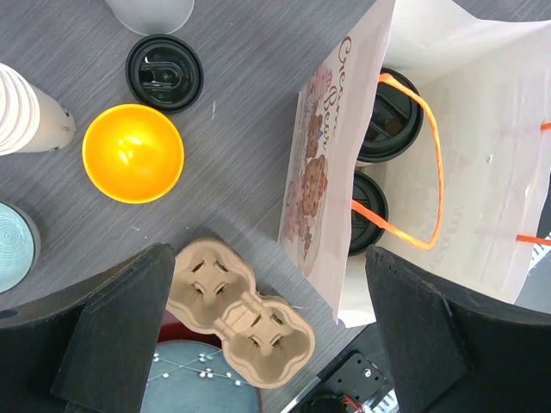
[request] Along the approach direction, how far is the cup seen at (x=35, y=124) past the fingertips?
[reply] About 18.4 cm, forward only.
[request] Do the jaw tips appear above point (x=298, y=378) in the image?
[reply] Yes.
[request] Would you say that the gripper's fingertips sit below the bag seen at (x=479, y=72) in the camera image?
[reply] Yes.
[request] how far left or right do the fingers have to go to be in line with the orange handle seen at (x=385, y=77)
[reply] 6.8 cm to the right, approximately.
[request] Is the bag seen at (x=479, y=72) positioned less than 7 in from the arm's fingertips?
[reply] no
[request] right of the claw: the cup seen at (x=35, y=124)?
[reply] no
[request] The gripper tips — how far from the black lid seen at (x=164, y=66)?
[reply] Looks like 32.4 cm.
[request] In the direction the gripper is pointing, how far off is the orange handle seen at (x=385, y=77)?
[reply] Close to 10.2 cm.
